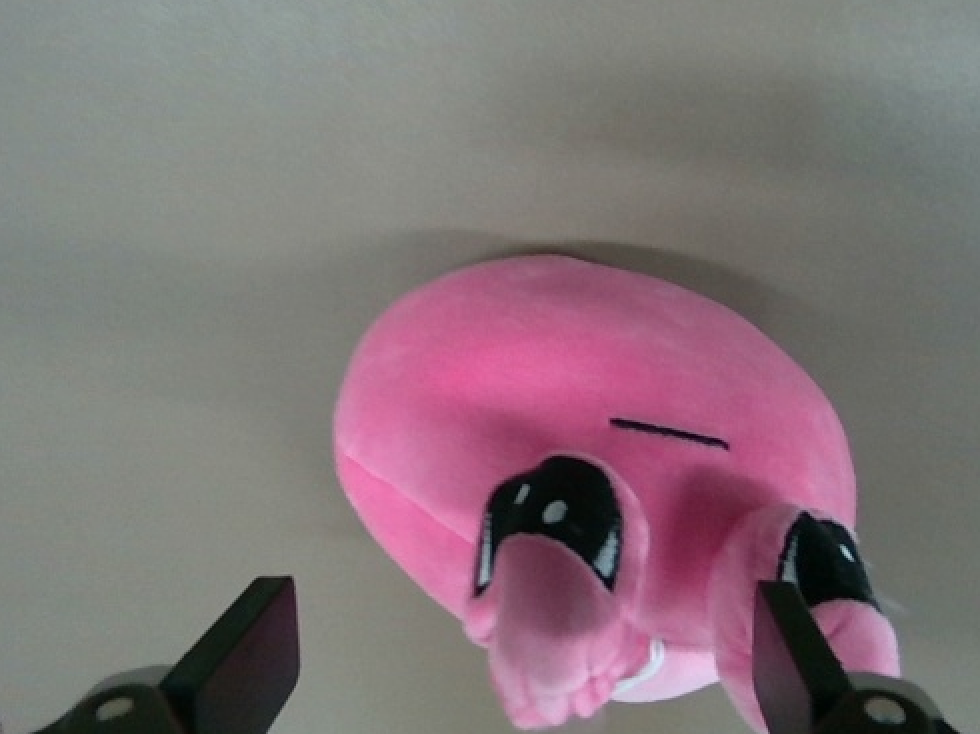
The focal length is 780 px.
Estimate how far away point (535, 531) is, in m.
0.186
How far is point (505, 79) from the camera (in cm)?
29.7
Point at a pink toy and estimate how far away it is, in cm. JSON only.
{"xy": [579, 449], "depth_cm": 22.1}
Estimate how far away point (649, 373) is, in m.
0.229
